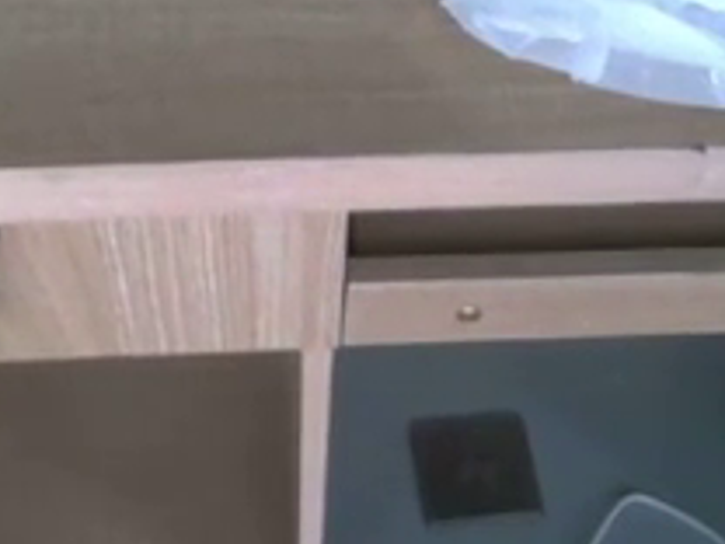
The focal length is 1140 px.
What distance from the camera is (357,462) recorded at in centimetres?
108.3

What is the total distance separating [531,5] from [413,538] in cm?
72.2

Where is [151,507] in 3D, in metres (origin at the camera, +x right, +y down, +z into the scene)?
(-0.172, 0.195, 0.934)

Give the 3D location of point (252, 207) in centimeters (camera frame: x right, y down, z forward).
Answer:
(-3.7, -2.1, 39.7)

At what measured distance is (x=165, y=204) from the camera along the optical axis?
0.393 m

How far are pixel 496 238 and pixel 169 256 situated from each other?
0.453 feet

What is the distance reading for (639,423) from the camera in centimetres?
112.3

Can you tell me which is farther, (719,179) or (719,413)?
(719,413)

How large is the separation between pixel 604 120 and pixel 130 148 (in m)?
0.160

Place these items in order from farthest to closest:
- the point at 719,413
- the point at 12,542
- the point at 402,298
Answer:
the point at 719,413, the point at 12,542, the point at 402,298

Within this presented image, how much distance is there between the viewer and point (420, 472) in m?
1.076

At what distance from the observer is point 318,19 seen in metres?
0.426

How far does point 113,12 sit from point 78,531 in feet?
1.979

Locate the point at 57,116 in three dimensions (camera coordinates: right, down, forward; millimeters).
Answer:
(-102, -52, 391)

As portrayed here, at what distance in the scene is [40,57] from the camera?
0.408 m

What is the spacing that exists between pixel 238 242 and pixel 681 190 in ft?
0.526

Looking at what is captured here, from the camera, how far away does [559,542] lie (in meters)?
1.048

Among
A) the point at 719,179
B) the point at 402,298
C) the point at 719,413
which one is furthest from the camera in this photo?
the point at 719,413

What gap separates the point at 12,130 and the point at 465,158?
0.498ft

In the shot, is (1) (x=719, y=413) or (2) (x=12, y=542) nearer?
(2) (x=12, y=542)

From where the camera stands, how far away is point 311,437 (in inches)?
24.38

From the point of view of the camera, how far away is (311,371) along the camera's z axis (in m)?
0.560
